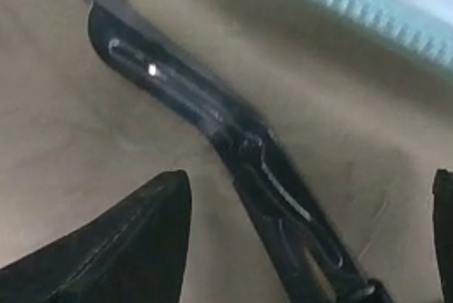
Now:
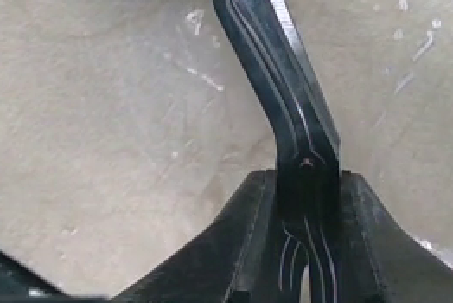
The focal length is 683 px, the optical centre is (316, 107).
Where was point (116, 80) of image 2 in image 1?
hidden
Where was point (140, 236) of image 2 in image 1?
out of view
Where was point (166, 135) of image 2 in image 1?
out of view
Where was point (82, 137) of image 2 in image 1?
out of view
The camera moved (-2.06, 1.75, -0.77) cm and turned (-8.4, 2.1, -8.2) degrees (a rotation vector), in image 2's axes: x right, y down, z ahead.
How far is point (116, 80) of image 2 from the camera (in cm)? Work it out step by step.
In image 1: hidden, so can't triangulate
Depth by eye ≈ 17.9 cm
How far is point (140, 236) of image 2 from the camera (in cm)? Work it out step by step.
In image 1: out of view, so can't triangulate
Depth by eye ≈ 19.2 cm
